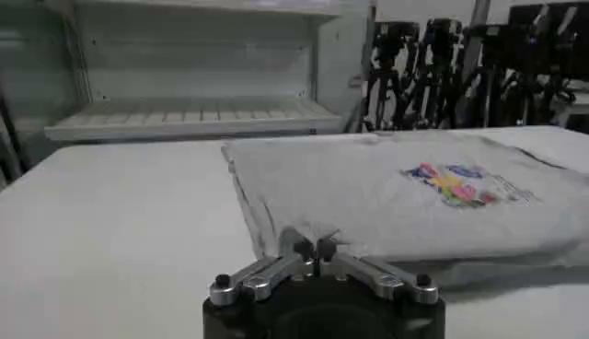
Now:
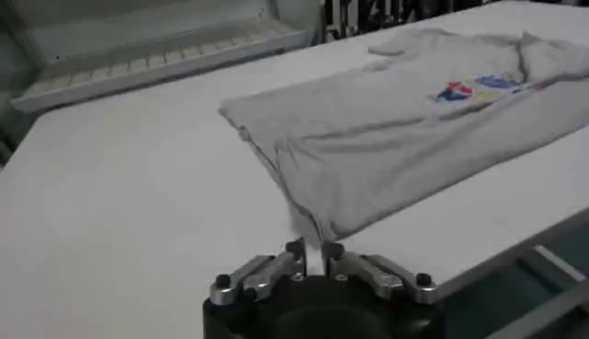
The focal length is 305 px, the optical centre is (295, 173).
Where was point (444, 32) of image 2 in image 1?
[490, 145]
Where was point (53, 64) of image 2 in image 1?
[95, 103]
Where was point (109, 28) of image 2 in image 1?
[159, 81]
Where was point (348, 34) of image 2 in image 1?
[382, 128]
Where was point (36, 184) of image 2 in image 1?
[12, 224]
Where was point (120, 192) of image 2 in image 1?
[100, 257]
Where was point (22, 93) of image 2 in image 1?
[57, 123]
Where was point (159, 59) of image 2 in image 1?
[196, 116]
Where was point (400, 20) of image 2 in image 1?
[434, 125]
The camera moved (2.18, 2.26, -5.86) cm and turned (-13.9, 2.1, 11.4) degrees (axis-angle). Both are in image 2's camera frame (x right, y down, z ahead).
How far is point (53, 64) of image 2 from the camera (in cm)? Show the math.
In image 1: (95, 103)
Lens distortion: small
With the camera's turn undone = (95, 103) rotated by (13.9, -2.1, -11.4) degrees = (44, 65)
Disparity in x = 44 - 53 = -9 px, too small to triangulate
Estimated depth ≈ 110.9 cm
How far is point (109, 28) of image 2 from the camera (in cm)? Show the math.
In image 1: (159, 81)
Lens distortion: small
With the camera's turn undone = (159, 81) rotated by (13.9, -2.1, -11.4) degrees = (105, 25)
Disparity in x = 105 - 109 = -4 px, too small to triangulate
Estimated depth ≈ 114.1 cm
